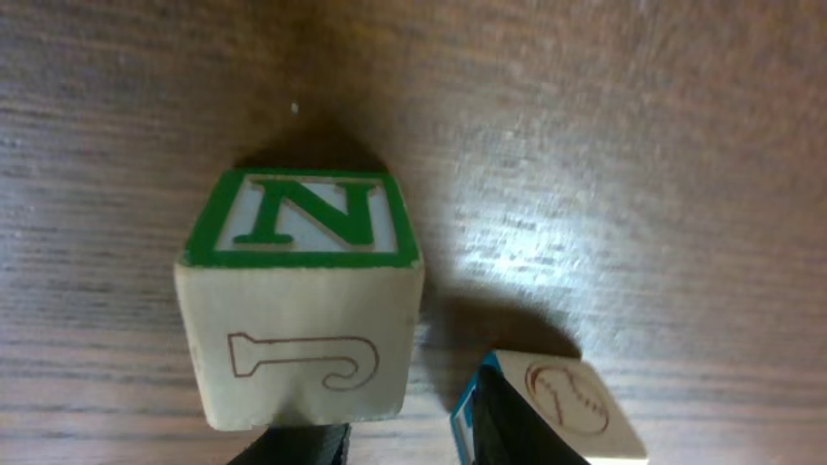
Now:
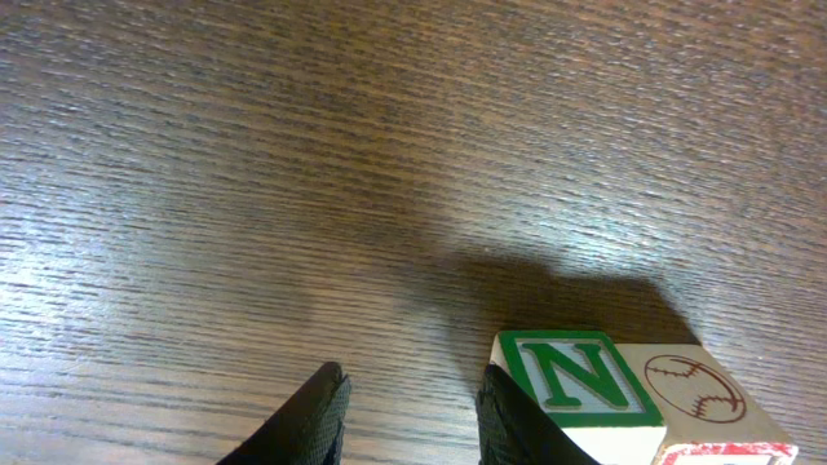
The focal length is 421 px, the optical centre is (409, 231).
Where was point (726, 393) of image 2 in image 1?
moved
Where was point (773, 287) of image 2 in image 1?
[675, 162]
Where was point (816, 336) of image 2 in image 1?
[720, 223]
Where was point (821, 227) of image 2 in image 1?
[728, 78]
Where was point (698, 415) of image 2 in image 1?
moved
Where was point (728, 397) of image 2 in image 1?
moved
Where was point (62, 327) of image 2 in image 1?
out of view
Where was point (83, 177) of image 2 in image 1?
out of view
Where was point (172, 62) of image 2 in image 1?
out of view
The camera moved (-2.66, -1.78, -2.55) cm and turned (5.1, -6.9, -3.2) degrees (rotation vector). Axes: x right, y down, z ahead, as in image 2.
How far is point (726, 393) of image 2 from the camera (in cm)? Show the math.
Same point in image 1: it moved, so can't triangulate
Estimated depth ≈ 9.6 cm
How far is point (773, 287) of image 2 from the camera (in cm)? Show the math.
Same point in image 1: (675, 162)
Lens distortion: small
Without the rotation = (675, 162) rotated by (-5.1, 6.9, 3.2) degrees = (752, 213)
Disparity in y = 213 - 287 = -74 px
Pixels from centre = 213 - 231 = -18 px
Depth = (focal length × move down - pixels from centre × move ahead) / disparity = (421 × (-1.78) - (-18) × (-2.55)) / (-74) = (-749.38 - 45.9) / (-74) = -795.28 / (-74) = 10.7 cm
